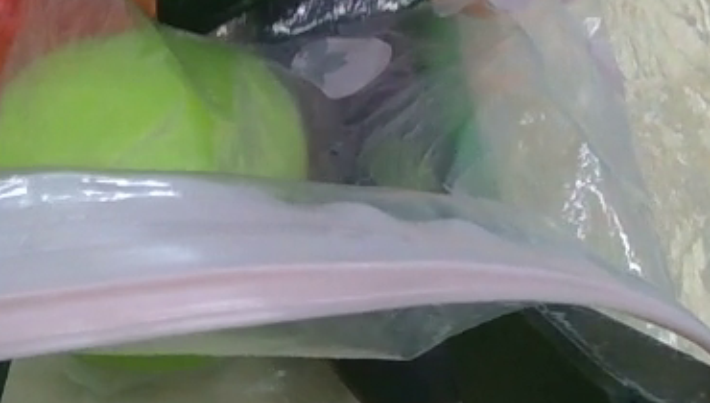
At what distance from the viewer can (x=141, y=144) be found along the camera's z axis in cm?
16.5

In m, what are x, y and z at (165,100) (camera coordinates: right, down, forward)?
(-0.040, -0.021, 0.169)

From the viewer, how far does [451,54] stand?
207 mm

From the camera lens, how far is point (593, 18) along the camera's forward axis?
311 millimetres

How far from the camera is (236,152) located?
17.1 centimetres

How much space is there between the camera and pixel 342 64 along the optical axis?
0.661 feet

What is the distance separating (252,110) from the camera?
0.18 m

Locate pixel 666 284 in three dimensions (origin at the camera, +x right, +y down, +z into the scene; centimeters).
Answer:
(10.1, 2.6, 28.5)

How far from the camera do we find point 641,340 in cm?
10.1

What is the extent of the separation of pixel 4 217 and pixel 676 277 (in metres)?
0.25

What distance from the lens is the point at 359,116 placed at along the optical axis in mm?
196

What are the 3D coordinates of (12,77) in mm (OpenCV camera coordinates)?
(-77, -27, 177)

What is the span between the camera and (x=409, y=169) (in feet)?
0.62
